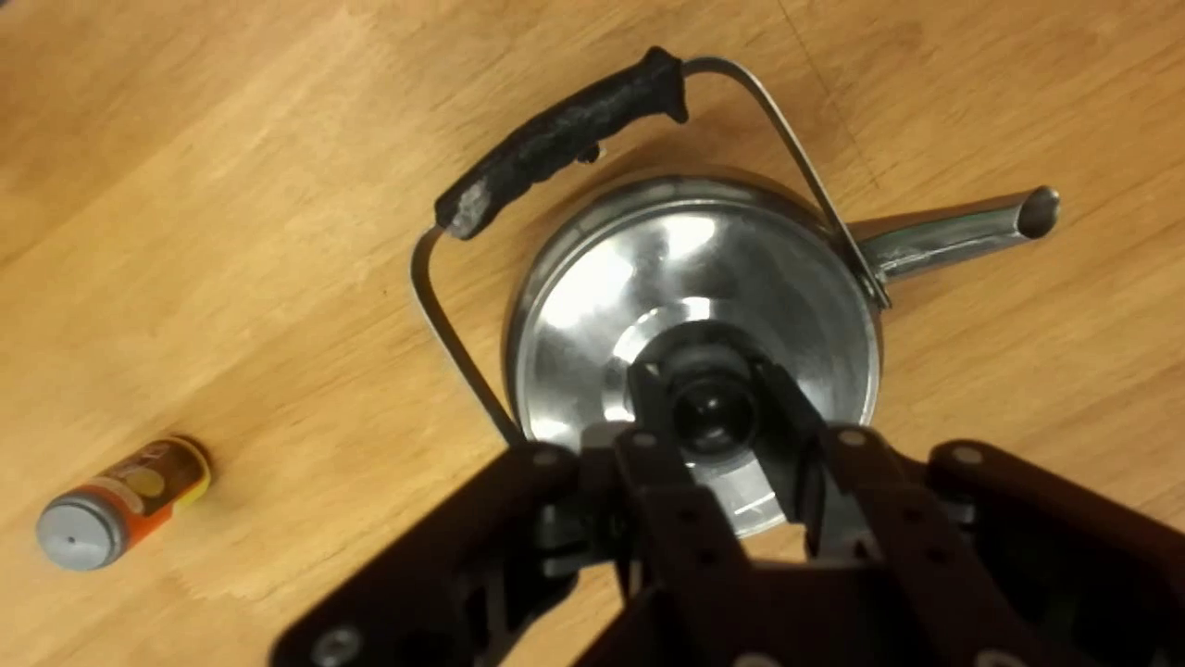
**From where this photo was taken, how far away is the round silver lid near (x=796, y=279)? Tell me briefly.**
Its depth is about 170 mm.

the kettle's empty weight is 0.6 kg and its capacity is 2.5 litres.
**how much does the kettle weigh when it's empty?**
the kettle weighs 0.6 kg when empty.

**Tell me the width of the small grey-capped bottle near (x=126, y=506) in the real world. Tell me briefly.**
Approximately 27 mm.

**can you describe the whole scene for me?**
a shiny metal kettle with a black-gripped handle and a spout pointing right sits on a wooden surface, seen from above. a dark robotic gripper reaches in from the bottom, over the kettle's lid. off to the lower left there's a small container with a grey cap and an orange, brown and yellow label.

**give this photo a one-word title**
kettle

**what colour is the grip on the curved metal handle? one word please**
black

